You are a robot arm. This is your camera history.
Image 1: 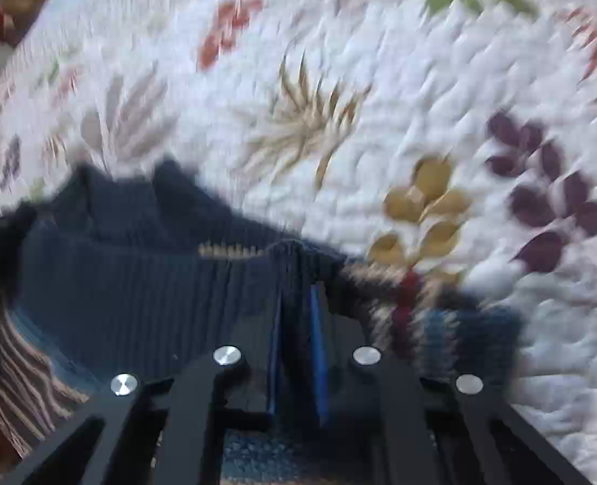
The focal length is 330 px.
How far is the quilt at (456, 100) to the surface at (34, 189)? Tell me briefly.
About 45.5 centimetres, straight-line.
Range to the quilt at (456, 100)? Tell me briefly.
17.0 centimetres.
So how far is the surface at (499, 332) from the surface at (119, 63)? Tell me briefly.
Around 44.3 centimetres, point to point.
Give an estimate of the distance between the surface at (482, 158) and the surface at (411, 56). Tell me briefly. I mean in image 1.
8.7 centimetres or so.
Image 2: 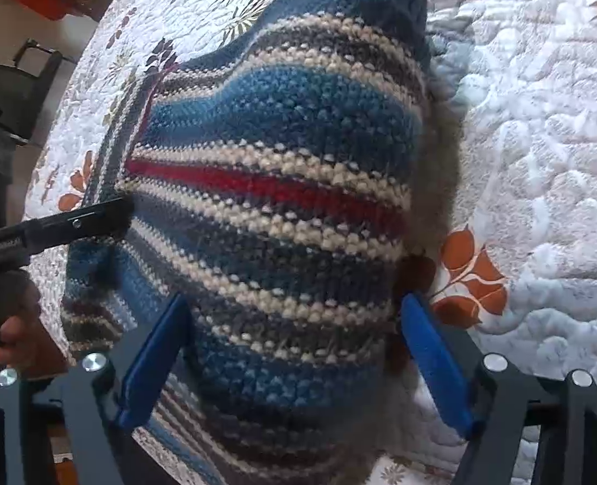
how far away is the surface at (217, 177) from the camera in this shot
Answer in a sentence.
I'd estimate 11.3 centimetres.
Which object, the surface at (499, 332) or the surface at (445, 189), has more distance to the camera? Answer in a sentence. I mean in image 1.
The surface at (445, 189) is more distant.
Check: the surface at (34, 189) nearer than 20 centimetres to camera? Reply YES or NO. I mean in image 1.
NO
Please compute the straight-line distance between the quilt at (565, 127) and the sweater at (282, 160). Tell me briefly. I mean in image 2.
Roughly 13.6 centimetres in a straight line.
